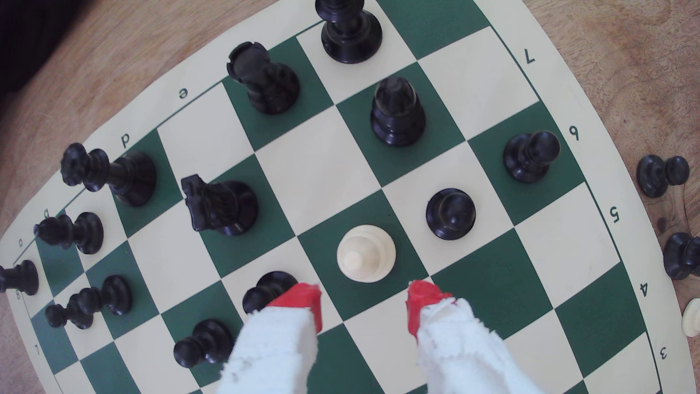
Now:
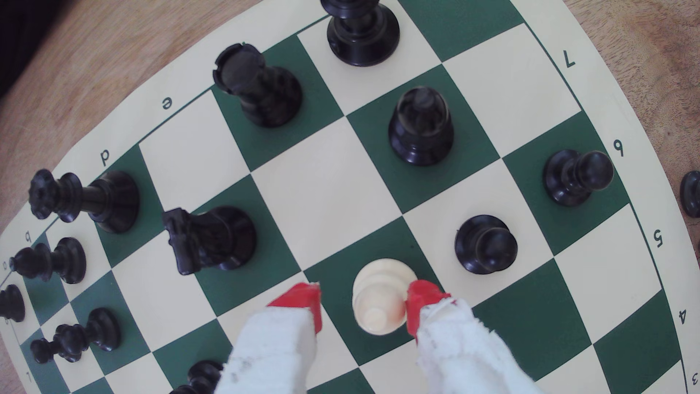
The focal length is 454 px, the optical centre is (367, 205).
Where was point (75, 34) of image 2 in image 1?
[96, 32]
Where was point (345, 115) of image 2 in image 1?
[334, 104]
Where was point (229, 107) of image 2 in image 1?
[237, 97]
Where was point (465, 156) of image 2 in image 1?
[435, 139]
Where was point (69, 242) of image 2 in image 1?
[88, 216]
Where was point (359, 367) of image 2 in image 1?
[343, 322]
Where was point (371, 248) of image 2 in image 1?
[355, 216]
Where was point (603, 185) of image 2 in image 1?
[551, 159]
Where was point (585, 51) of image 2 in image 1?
[545, 50]
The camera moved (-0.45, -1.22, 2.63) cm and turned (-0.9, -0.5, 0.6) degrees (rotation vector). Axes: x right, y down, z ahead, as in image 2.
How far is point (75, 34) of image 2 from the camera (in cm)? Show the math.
Match in image 1: (96, 32)
Lens distortion: too large to triangulate
Estimated depth ≈ 16.0 cm
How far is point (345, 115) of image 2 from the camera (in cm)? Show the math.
Match in image 1: (334, 104)
Lens distortion: small
Without the rotation = (334, 104) rotated by (0.9, 0.5, -0.6) degrees = (337, 97)
Parallax in y = 97 - 115 = -18 px
Pixels from centre = 97 - 205 = -108 px
Depth = (focal length * move down - pixels from centre * move ahead) / parallax = (454 * (-1.22) - (-108) * 2.63) / (-18) = (-553.88 - (-284.04)) / (-18) = -269.84 / (-18) = 15.0 cm
